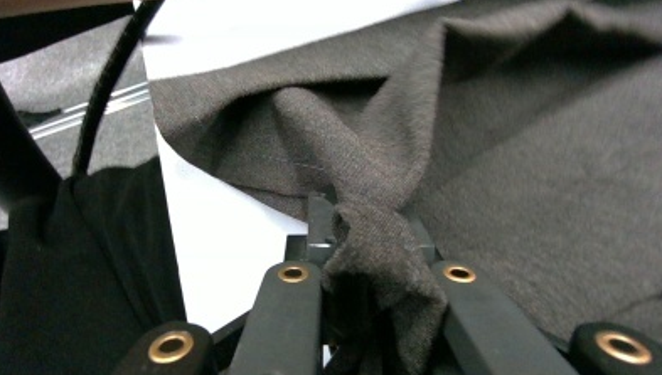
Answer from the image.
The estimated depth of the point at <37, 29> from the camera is one hundred twenty centimetres.
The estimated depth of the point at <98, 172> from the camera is twenty-six centimetres.
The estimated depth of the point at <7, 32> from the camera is one hundred seventeen centimetres.
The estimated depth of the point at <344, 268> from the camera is seven centimetres.
